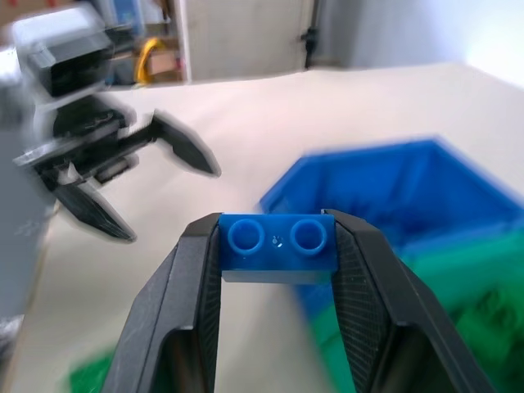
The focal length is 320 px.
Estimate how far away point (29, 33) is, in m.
0.17
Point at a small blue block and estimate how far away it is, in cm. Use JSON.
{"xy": [288, 249], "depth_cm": 8.7}
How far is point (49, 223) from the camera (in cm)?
30.9
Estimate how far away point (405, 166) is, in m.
0.30
